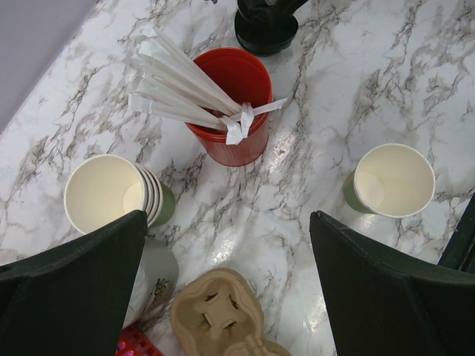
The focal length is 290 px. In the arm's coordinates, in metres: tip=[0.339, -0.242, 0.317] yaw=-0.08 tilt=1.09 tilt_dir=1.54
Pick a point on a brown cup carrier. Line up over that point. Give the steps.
Brown cup carrier: pixel (220, 314)
Where the gripper would land: (253, 235)
Error right in the image ~ -0.047 m
Error up in the image ~ -0.109 m
Image right, in the arm's axes = (cos(yaw), sin(yaw)) = (cos(-0.08), sin(-0.08)) = (0.997, -0.080)
Image up, in the arm's axes = (-sin(yaw), cos(yaw)) = (0.080, 0.997)
Move = error right * image right + error up * image up = -0.047 * (0.997, -0.080) + (-0.109) * (0.080, 0.997) = (-0.056, -0.105) m
Goal = tip + move = (0.339, -0.242) + (-0.056, -0.105) = (0.283, -0.347) m
Distance to move = sqrt((-0.056)**2 + (-0.105)**2) = 0.119 m
Already lined up (within 0.02 m)? 0.119 >= 0.02, so no
